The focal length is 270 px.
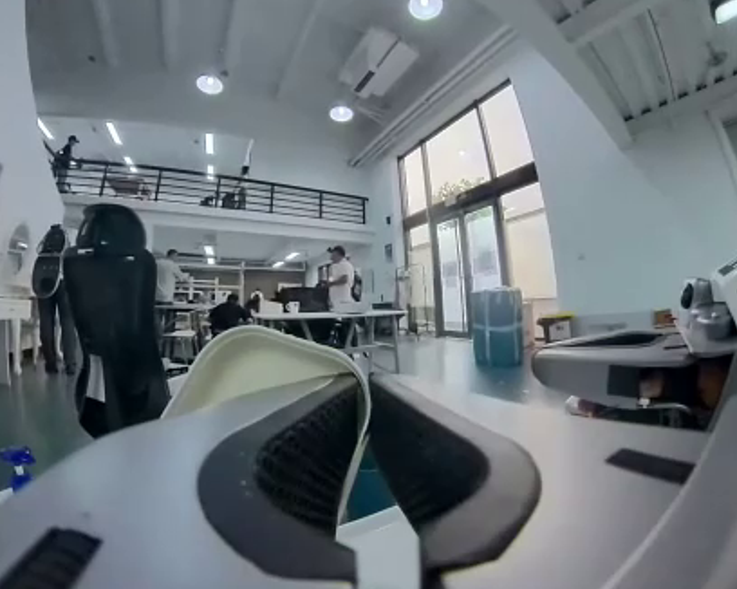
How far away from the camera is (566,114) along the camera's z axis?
2.690m

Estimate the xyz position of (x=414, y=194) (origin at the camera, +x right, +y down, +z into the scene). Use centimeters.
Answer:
(109.3, -229.9, 597.0)

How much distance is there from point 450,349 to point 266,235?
4.650 metres

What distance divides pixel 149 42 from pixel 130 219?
22.823ft

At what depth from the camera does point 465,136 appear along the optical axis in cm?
455.2

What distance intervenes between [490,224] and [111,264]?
4.862 meters

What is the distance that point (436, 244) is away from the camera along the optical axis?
17.917 ft

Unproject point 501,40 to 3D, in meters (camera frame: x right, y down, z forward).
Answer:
(2.217, -3.898, 2.924)

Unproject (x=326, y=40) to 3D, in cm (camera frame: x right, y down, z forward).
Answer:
(-83.5, -508.7, 398.5)

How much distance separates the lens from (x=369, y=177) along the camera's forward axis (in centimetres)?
704.6

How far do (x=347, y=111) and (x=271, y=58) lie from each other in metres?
2.176

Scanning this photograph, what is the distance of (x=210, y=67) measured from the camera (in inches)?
173.61

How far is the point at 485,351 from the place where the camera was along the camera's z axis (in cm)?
321.3

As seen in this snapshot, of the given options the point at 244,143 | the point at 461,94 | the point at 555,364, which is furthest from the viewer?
the point at 244,143

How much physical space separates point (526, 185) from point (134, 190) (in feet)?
26.236

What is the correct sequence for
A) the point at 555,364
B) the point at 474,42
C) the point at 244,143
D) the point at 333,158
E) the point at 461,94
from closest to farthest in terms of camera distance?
the point at 555,364, the point at 474,42, the point at 461,94, the point at 244,143, the point at 333,158

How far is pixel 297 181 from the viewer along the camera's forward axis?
6.445 m

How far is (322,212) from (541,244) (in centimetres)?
504.5

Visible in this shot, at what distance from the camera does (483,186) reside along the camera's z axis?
4336mm

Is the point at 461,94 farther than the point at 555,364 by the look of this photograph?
Yes

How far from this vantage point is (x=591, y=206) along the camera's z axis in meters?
2.709

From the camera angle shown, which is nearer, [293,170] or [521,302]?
[521,302]

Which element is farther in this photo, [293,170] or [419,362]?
[293,170]
